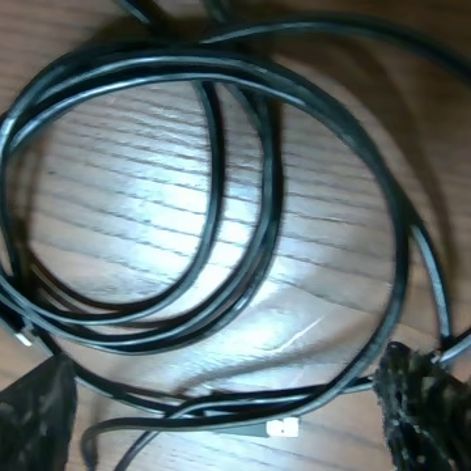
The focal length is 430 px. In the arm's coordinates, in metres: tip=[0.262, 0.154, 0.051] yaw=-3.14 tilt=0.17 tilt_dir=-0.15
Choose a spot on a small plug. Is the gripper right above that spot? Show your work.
Small plug: at (288, 428)
Spot straight below the gripper: (247, 261)
Gap right in the picture ≈ 0.020 m
Gap up in the picture ≈ -0.082 m
Picture right, in the arm's axes = (cos(yaw), sin(yaw)) = (cos(-3.14), sin(-3.14)) = (-1.000, -0.002)
Picture up, in the arm's axes = (-sin(yaw), cos(yaw)) = (0.002, -1.000)
Move = gap right * picture right + gap up * picture up = 0.020 * (-1.000, -0.002) + (-0.082) * (0.002, -1.000) = (-0.020, 0.082) m
New position = tip + move = (0.262, 0.154) + (-0.020, 0.082) = (0.242, 0.236) m
Length of the move = sqrt((-0.020)^2 + 0.082^2) = 0.084 m
Lined up (within 0.02 m)? 0.084 >= 0.02, so no
